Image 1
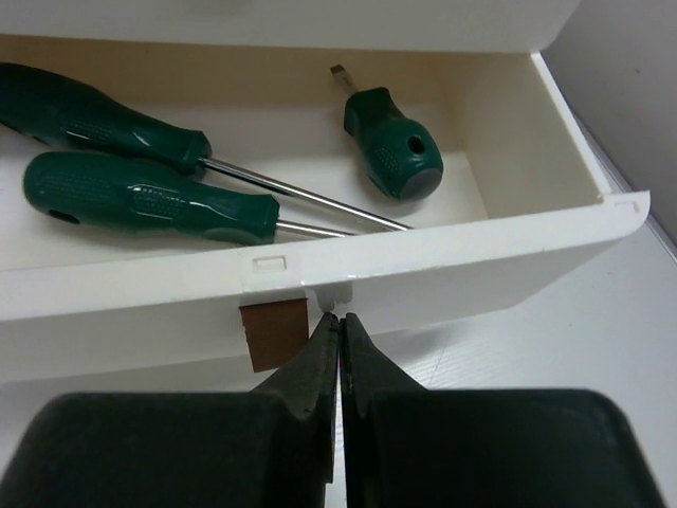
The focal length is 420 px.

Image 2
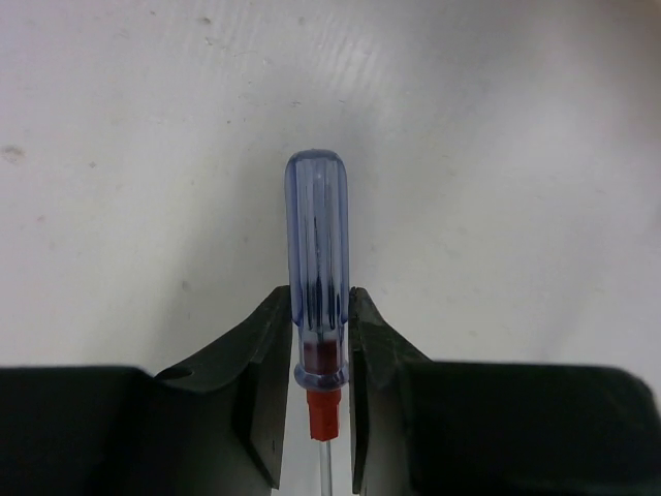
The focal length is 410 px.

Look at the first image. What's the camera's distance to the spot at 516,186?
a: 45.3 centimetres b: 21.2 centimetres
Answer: b: 21.2 centimetres
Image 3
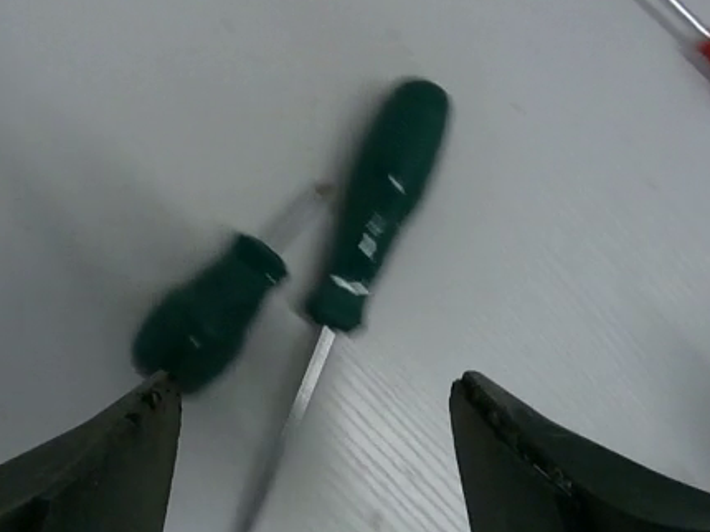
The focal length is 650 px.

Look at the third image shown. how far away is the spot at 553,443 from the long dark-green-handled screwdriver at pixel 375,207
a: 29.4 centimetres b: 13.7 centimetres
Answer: b: 13.7 centimetres
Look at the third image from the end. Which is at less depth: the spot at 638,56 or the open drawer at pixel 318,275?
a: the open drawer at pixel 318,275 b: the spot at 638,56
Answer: a: the open drawer at pixel 318,275
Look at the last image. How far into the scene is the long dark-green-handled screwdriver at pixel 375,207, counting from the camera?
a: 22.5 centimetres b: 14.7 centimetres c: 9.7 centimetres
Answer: a: 22.5 centimetres
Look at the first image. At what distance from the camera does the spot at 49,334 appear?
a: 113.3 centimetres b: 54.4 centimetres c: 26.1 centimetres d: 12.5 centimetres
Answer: d: 12.5 centimetres
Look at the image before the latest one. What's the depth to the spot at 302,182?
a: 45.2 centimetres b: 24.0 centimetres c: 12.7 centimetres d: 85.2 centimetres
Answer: c: 12.7 centimetres
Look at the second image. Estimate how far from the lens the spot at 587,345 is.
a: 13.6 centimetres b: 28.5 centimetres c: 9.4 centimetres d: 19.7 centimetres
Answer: d: 19.7 centimetres
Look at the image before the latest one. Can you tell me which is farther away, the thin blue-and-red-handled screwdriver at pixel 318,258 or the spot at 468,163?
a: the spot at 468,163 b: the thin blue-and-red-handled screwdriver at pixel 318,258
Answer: a: the spot at 468,163
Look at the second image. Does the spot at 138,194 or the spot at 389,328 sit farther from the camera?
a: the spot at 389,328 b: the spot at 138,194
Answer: b: the spot at 138,194
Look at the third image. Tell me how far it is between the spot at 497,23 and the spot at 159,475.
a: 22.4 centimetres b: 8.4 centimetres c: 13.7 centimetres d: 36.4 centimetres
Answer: a: 22.4 centimetres
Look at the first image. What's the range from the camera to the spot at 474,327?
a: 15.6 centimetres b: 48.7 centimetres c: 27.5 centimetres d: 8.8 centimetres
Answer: c: 27.5 centimetres
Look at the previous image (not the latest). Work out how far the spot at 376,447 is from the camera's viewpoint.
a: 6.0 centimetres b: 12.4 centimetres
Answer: a: 6.0 centimetres
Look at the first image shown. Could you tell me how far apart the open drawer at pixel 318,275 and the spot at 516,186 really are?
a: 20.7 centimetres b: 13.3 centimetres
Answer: b: 13.3 centimetres
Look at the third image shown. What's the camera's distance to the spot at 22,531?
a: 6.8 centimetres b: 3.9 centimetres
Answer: a: 6.8 centimetres
